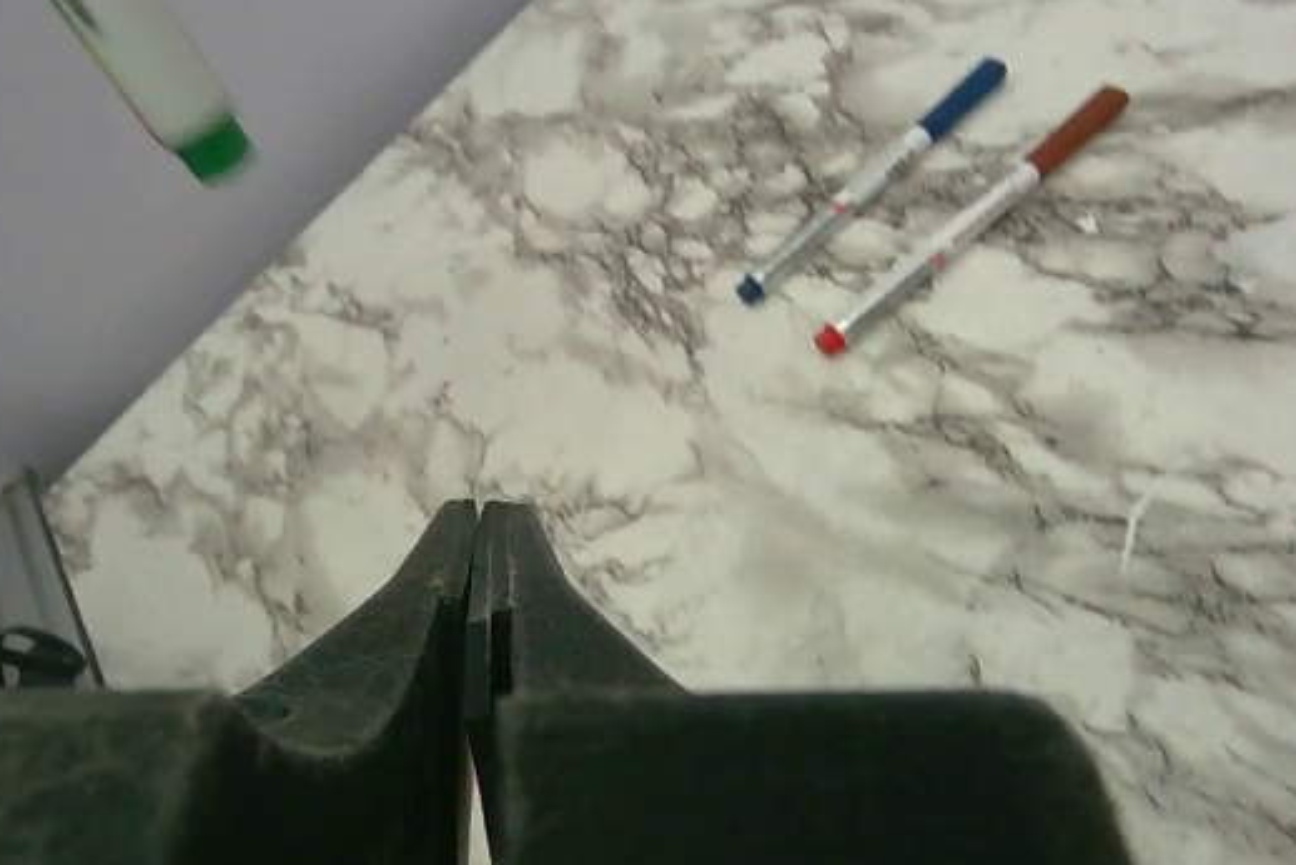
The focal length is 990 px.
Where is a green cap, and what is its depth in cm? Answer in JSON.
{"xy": [219, 149], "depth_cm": 12.8}
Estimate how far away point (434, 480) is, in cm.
44.2
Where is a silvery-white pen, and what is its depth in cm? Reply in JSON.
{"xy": [978, 86], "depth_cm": 39.6}
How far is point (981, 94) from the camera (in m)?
0.396
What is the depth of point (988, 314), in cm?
33.8
